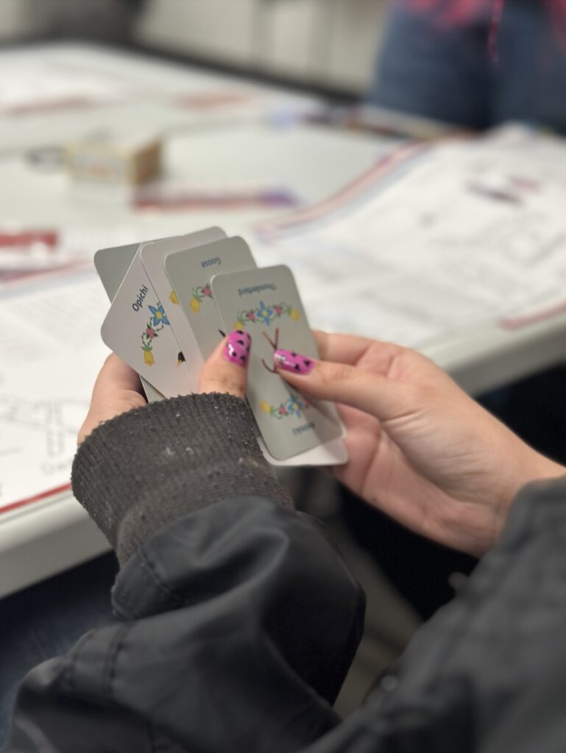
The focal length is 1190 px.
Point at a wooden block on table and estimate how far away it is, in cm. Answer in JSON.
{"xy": [115, 159], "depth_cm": 94.0}
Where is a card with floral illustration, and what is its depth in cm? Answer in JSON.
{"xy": [271, 333], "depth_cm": 61.4}
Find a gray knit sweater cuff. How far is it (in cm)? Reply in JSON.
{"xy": [168, 466], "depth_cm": 50.5}
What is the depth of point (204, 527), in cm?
48.2
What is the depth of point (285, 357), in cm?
60.7
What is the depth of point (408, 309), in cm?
75.3
